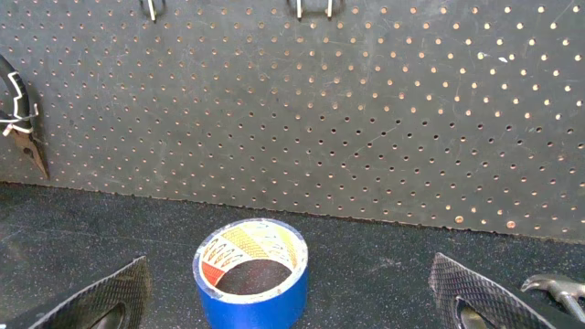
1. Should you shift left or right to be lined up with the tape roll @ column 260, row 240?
Easy: left.
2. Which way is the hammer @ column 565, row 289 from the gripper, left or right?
I'd say right.
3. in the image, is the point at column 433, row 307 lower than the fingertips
Yes.
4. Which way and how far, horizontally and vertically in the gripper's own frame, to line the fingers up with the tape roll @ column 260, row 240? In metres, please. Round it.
Move the gripper 0.03 metres left and 0.12 metres down.
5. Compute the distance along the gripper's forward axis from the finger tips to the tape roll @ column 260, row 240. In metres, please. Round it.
0.14 metres along the approach axis.
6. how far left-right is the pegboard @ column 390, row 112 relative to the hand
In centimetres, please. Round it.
Maybe 9 centimetres right.
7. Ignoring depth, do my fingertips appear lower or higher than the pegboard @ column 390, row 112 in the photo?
In the photo, the fingertips appear lower than the pegboard @ column 390, row 112.
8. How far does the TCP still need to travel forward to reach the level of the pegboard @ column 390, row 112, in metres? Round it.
The pegboard @ column 390, row 112: 0.21 metres.
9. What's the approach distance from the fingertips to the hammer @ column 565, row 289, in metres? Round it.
0.10 metres.
